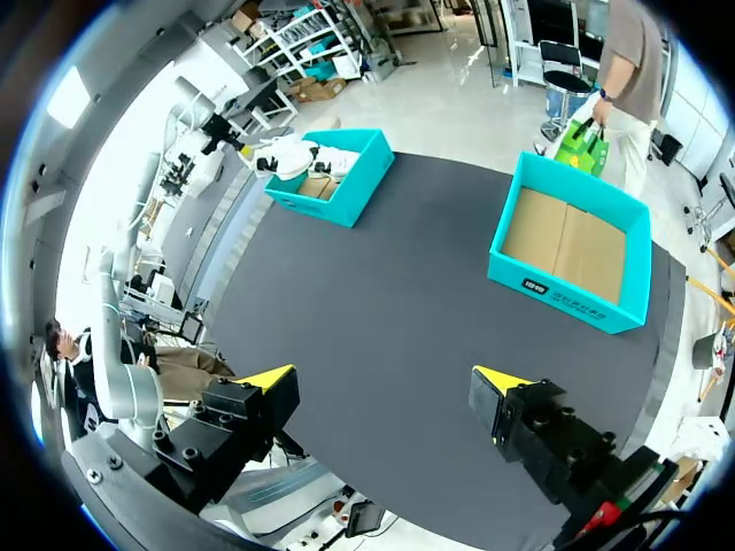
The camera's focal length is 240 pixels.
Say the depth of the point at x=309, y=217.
~32 in
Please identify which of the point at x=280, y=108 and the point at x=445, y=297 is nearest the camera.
the point at x=445, y=297
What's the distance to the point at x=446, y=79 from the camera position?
~79 in
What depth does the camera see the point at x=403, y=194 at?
~27 in
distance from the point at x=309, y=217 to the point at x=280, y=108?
~142 in
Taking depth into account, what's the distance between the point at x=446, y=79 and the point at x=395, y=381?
~121 in
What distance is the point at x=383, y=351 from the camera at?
~23 in
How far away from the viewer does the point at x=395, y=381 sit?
~21 in
